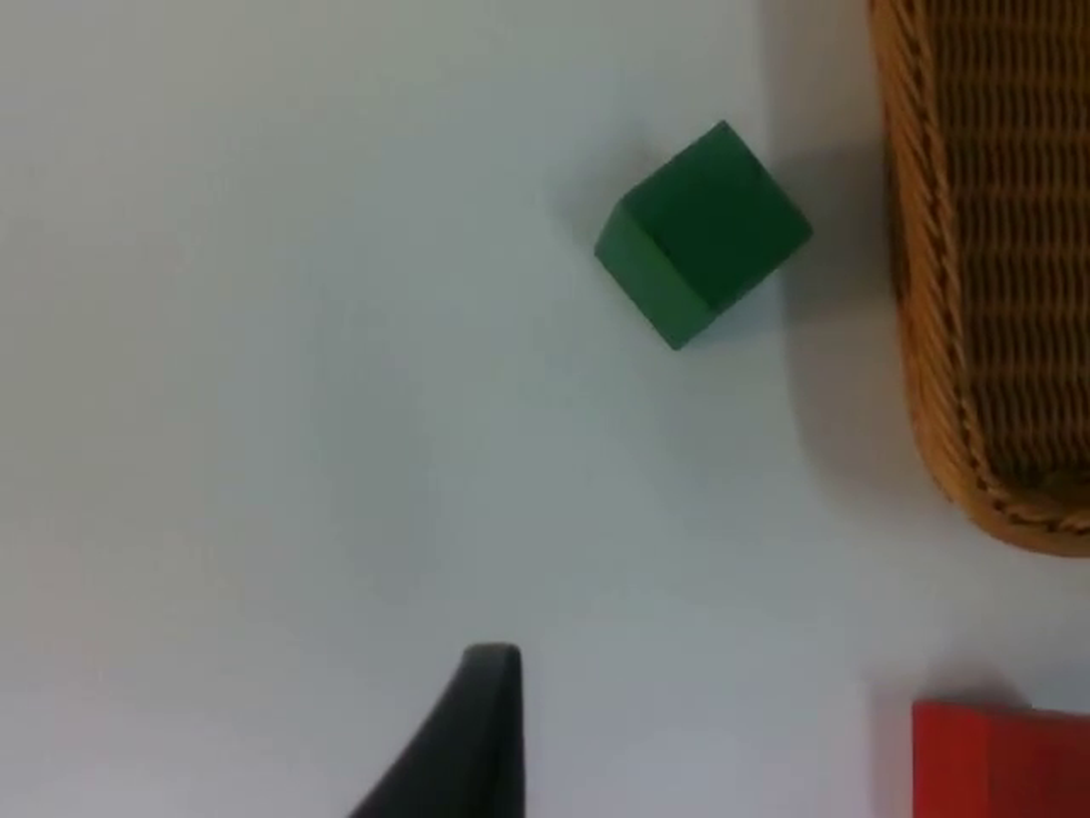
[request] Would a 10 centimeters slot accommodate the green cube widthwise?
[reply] Yep.
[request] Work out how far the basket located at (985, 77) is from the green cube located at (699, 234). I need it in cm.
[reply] ~16.3 centimeters.
